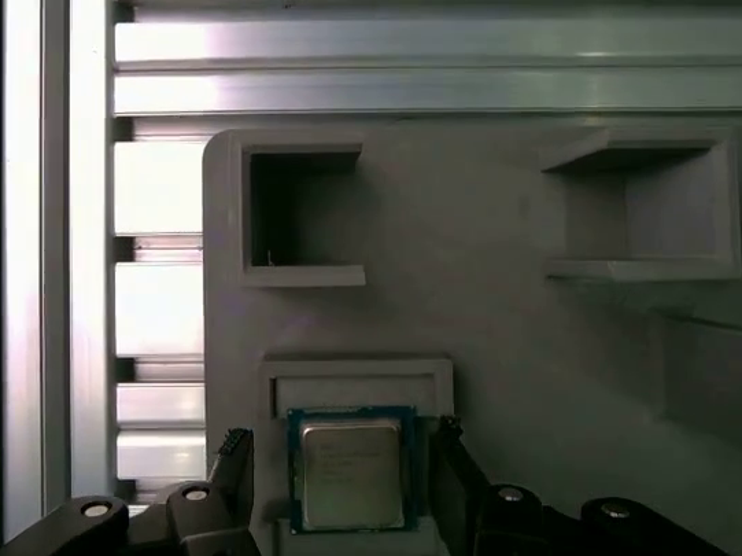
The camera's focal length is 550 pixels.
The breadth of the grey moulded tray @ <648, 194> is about 4.7 centimeters.
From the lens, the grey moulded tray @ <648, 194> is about 15.9 centimeters away.
